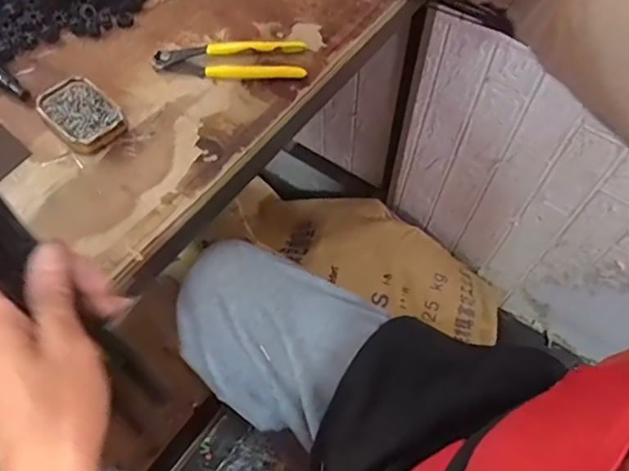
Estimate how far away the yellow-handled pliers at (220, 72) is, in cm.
60.0
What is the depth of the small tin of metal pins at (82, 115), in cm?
55.0
